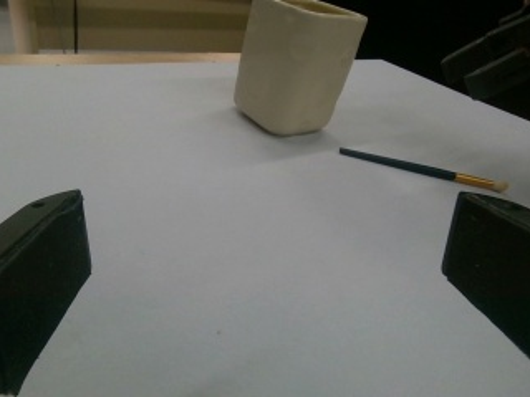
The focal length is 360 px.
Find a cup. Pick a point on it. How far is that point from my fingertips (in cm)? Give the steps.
Where the fingertips would meet: pixel (260, 204), depth ≈ 11.2 cm
Cup: pixel (295, 68), depth ≈ 29.3 cm
Ahead = object depth - fingertip depth = 29.3 - 11.2 = 18.1 cm
Right of the fingertips ≈ 4.5 cm
Down from the fingertips ≈ -10.8 cm
Distance = √(ahead² + right² + down²) = √(18.1² + 4.5² + (-10.8)²) = 21.6 cm
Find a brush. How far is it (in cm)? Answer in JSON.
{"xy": [418, 171], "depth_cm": 33.1}
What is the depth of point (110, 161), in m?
0.255
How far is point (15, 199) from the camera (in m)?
0.207
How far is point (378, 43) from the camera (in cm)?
129.1
